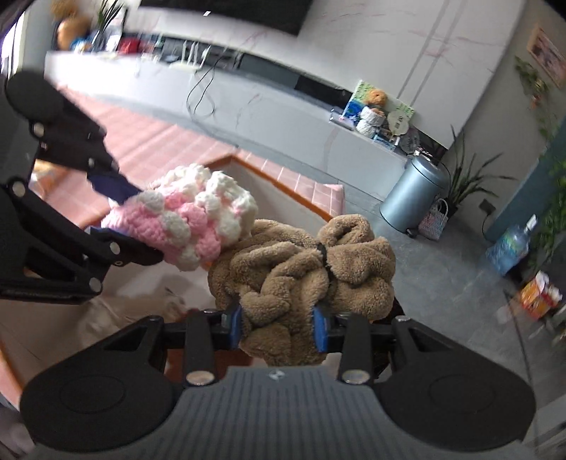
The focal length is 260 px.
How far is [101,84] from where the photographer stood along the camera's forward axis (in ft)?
4.577

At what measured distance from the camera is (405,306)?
1.009m

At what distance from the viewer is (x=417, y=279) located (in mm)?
1177

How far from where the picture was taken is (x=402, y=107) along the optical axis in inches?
54.05

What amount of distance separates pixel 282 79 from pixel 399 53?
0.767m

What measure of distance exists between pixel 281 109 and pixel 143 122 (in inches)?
40.38

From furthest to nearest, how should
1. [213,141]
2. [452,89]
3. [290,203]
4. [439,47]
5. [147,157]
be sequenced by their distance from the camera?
1. [452,89]
2. [439,47]
3. [213,141]
4. [147,157]
5. [290,203]

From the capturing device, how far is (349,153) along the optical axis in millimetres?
1432

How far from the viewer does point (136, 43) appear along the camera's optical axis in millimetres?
1386

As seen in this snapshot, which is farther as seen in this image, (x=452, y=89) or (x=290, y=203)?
(x=452, y=89)

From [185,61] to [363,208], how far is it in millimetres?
1492

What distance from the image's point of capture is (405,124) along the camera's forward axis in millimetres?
1396

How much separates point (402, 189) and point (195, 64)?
1.490m

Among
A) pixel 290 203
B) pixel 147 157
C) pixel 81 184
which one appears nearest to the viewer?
pixel 290 203

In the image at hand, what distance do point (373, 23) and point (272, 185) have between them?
1572 mm

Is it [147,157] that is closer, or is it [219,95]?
[147,157]

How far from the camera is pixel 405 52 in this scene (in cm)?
116.5

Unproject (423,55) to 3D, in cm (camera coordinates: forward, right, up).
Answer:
(113.7, 87.7, 110.9)

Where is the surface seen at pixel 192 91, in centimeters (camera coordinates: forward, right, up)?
(137.5, -52.7, 89.7)

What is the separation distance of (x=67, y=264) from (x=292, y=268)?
11.7 centimetres

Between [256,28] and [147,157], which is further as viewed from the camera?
[256,28]

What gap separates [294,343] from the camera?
0.124 m

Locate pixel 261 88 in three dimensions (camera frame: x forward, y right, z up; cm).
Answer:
(140.4, -10.1, 89.7)
